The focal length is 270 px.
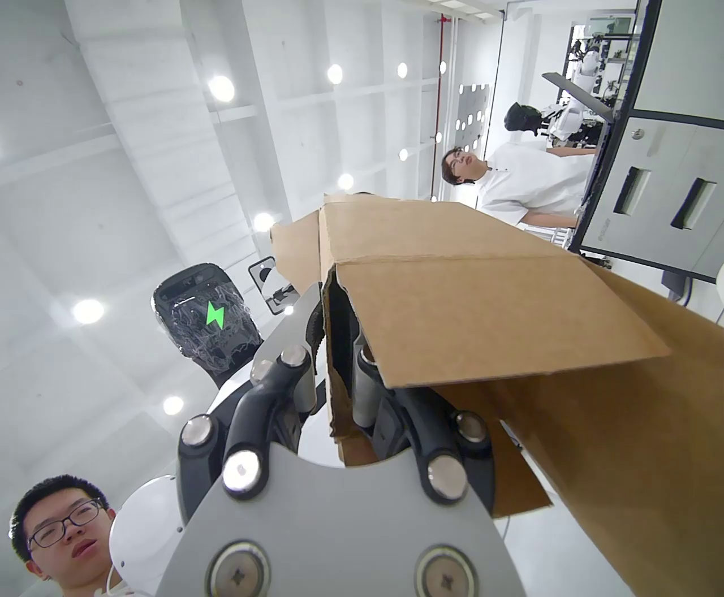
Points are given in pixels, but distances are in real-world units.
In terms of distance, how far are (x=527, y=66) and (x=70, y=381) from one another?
33.443 feet

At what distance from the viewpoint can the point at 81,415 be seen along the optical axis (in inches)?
114.70

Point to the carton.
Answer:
(452, 282)

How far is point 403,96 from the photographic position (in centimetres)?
604.1

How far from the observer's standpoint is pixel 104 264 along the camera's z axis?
9.129 ft

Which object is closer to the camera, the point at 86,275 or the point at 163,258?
the point at 86,275

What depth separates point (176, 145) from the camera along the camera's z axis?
287.1cm

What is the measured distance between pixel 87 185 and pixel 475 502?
12.331 ft

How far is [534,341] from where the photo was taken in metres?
0.080

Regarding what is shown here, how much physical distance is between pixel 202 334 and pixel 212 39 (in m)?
4.564

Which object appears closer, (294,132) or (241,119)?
(241,119)

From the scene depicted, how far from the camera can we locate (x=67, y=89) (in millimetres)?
2227

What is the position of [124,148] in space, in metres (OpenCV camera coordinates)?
(-2.332, -1.462, 2.668)

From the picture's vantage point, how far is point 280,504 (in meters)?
0.067

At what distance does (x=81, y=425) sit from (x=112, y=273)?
1.813 meters

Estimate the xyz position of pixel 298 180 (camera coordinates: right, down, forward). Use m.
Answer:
(-0.928, -1.903, 4.677)

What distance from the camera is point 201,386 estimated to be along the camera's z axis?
392.7cm

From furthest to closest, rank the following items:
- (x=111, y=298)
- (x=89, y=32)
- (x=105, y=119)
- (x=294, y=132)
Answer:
(x=294, y=132) → (x=111, y=298) → (x=105, y=119) → (x=89, y=32)
